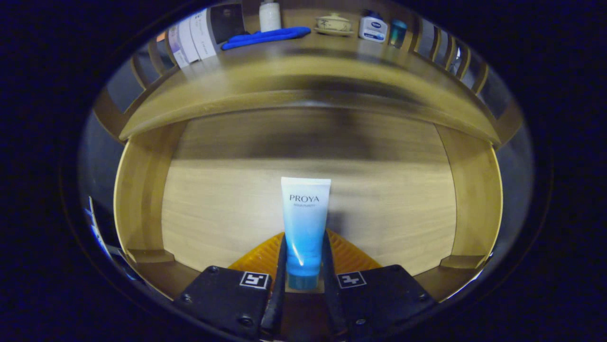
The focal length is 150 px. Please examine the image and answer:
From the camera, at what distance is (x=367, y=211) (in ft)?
0.510

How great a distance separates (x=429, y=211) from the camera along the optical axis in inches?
6.06

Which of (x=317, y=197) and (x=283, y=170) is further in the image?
(x=283, y=170)

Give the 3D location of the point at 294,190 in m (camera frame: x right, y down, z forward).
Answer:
(-0.010, 0.015, 0.117)

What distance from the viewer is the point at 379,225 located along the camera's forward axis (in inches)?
5.85

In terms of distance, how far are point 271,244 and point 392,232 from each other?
0.437 ft

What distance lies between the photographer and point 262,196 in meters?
0.159

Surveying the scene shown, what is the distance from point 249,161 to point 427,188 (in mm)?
244

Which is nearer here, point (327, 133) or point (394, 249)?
point (394, 249)

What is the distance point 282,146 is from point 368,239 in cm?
15.9

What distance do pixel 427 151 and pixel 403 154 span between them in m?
0.060

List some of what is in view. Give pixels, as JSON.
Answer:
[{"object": "small lidded ceramic cup", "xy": [333, 23]}, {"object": "teal container", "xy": [397, 33]}, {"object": "open wooden drawer", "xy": [142, 189]}, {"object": "white bottle", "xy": [269, 15]}]

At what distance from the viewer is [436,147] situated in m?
0.196

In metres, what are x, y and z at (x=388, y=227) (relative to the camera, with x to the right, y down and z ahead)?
(0.093, 0.072, 0.147)

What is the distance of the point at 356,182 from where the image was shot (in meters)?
0.168

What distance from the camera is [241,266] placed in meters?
0.075

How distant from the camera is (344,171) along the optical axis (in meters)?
0.172

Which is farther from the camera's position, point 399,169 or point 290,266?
point 399,169
